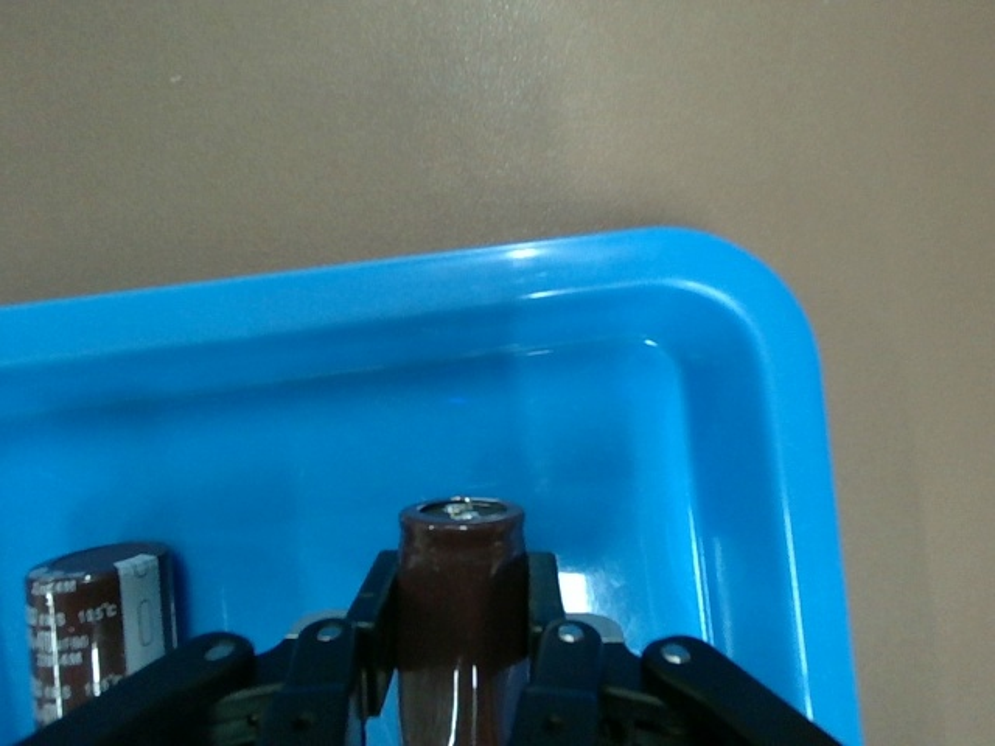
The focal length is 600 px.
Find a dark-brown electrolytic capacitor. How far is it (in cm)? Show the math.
Location: (454, 543)
Opposite edges: (397, 620), (527, 620)
Size in the image = 527 - 397 = 130 px
Real size ≈ 2.8 cm
Depth = focal length * real size / size in the image = 600 * 2.8 / 130 = 12.9 cm
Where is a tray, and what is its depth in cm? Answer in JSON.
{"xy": [779, 403], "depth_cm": 13.9}
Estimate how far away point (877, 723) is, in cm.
17.4
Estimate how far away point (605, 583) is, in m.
0.168
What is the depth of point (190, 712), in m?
0.099
